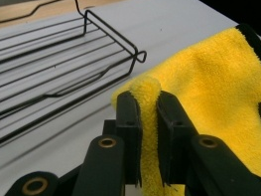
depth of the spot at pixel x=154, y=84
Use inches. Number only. 3.8
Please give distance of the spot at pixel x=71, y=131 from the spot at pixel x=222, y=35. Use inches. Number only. 6.6
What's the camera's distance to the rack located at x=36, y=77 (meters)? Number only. 0.265
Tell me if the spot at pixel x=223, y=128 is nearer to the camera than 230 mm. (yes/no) yes
